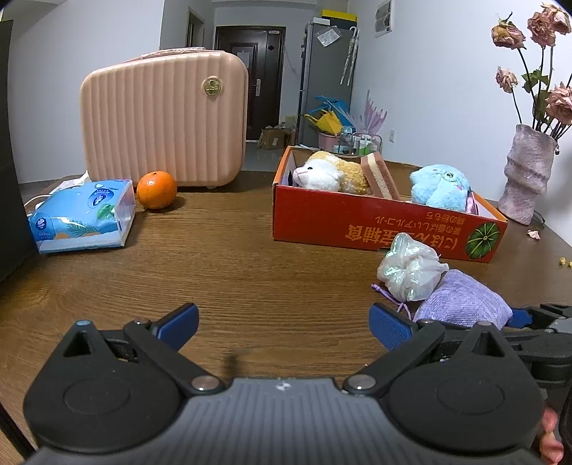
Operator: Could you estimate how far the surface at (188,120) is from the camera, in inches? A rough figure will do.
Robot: 15in
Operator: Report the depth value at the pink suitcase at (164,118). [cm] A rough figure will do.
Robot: 36cm
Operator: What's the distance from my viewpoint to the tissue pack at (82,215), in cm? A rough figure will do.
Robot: 25cm
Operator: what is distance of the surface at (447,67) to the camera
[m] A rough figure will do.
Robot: 0.96m
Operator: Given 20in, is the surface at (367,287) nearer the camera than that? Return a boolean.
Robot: true
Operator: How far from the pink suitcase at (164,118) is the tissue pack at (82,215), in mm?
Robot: 206mm
